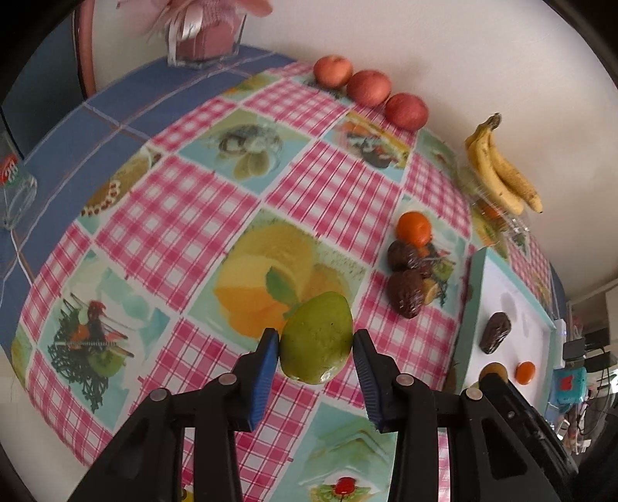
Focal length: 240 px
Measured from the camera, point x=347, y=93 is 34cm away.
Measured from the camera, point x=414, y=386 is 7cm away.
Measured from the camera, point x=146, y=118 is 21cm away.
Measured from the camera, point x=238, y=290 is 18cm away.
